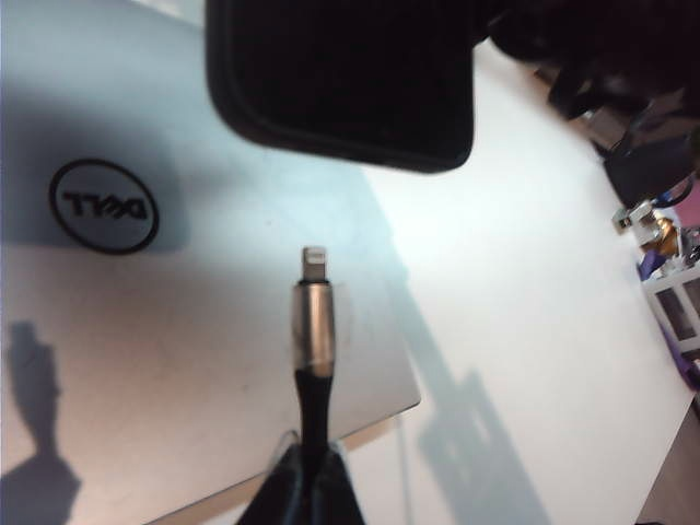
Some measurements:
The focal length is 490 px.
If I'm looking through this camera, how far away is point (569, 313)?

about 0.613 meters

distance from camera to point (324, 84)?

about 0.113 meters

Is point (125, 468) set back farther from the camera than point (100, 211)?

no

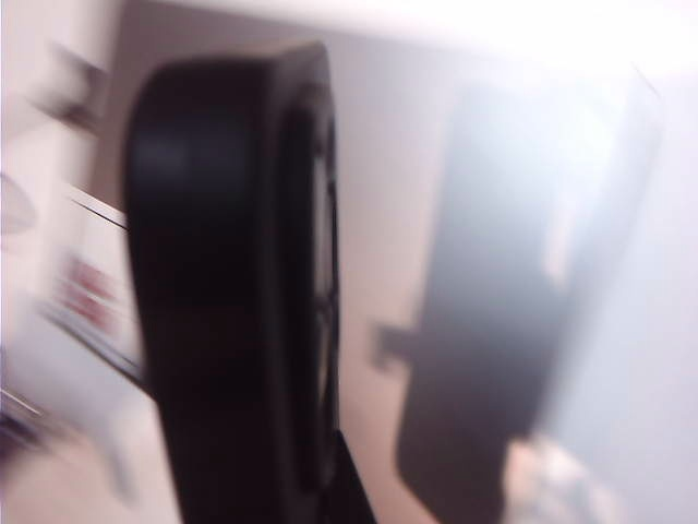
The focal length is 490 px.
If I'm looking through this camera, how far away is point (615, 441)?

about 0.198 meters

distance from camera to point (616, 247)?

about 0.187 meters

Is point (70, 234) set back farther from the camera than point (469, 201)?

yes

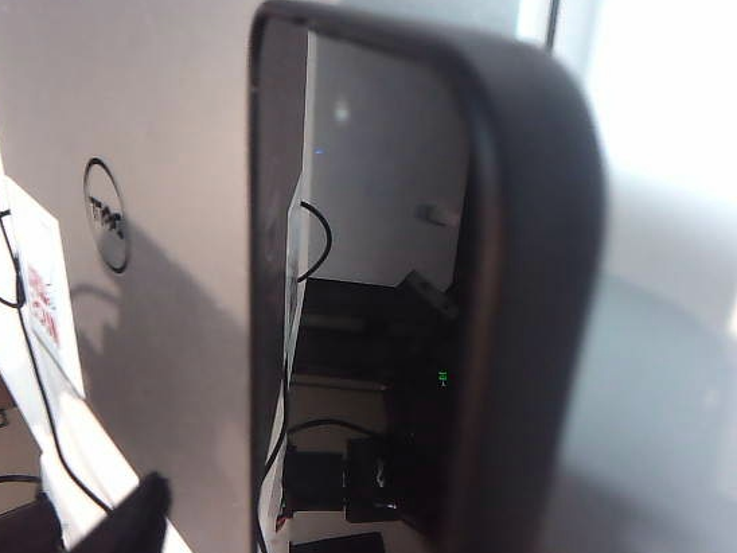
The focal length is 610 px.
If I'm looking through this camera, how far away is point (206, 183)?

about 0.149 meters

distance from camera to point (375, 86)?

about 0.106 meters

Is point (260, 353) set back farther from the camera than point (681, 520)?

yes

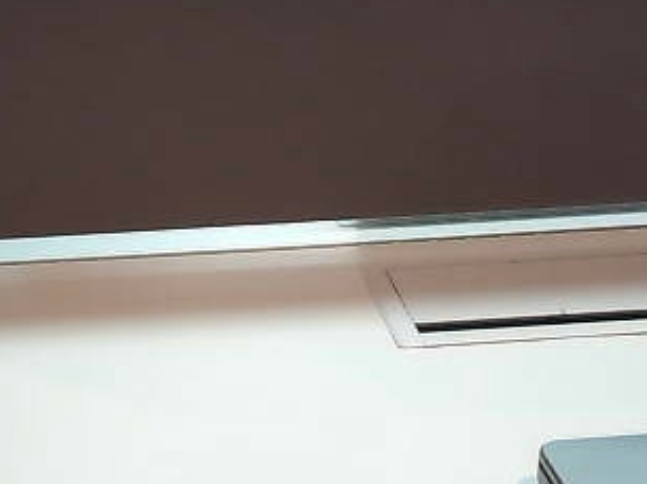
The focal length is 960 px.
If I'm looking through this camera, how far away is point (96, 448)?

about 0.425 meters

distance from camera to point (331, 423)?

about 0.448 meters

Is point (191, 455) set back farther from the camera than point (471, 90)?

no

